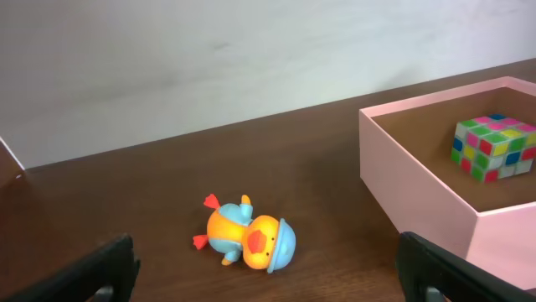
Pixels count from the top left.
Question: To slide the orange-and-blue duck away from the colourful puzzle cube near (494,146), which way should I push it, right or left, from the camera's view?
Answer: left

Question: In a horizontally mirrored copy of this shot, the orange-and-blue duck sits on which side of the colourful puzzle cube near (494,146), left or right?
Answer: right

